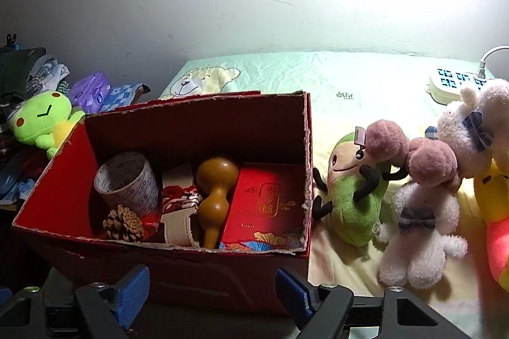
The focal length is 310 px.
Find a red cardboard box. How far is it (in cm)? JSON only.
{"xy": [63, 213], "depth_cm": 34.7}
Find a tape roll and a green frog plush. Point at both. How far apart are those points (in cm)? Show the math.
Tape roll: pixel (133, 191), depth ≈ 36.9 cm
Green frog plush: pixel (42, 122), depth ≈ 50.5 cm
Difference in the image plane ≈ 26.6 cm
Depth difference = 50.5 - 36.9 = 13.6 cm
Straight-line distance = sqrt(difference in the image plane^2 + depth difference^2) = sqrt(26.6^2 + 13.6^2) = 29.9 cm
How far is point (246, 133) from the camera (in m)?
0.348
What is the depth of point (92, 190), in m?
0.403
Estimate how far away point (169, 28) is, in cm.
67.1
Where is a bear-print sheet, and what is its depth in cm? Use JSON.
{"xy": [352, 88], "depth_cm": 49.5}
